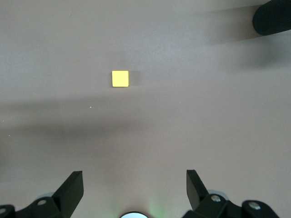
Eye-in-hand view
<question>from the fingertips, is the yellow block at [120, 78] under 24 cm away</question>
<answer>no</answer>
